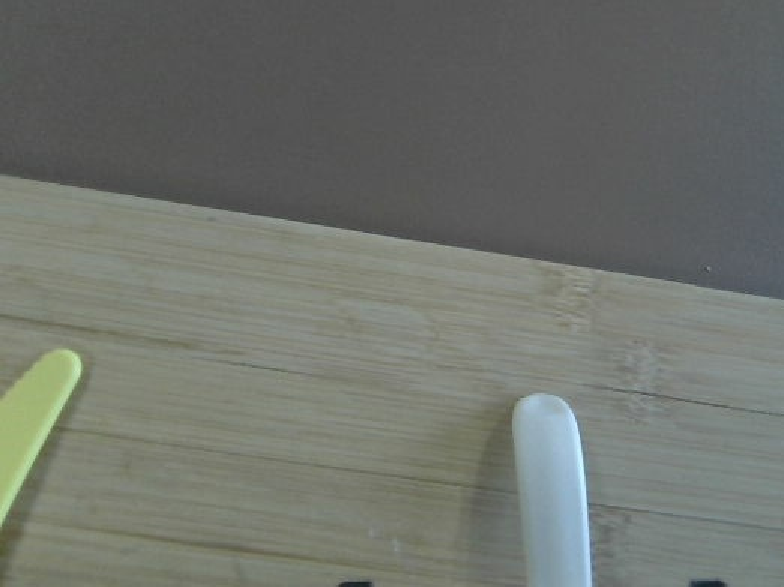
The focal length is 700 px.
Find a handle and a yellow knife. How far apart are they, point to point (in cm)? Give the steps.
Handle: pixel (548, 460), depth ≈ 17.5 cm
Yellow knife: pixel (32, 406), depth ≈ 17.3 cm
Gap in the image plane ≈ 12.9 cm
Depth gap = 17.5 - 17.3 = 0.2 cm
Total distance = √(gap in the image plane² + depth gap²) = √(12.9² + 0.2²) = 12.9 cm
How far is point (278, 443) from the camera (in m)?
0.18
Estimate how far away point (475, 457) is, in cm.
18.5
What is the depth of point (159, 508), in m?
0.17
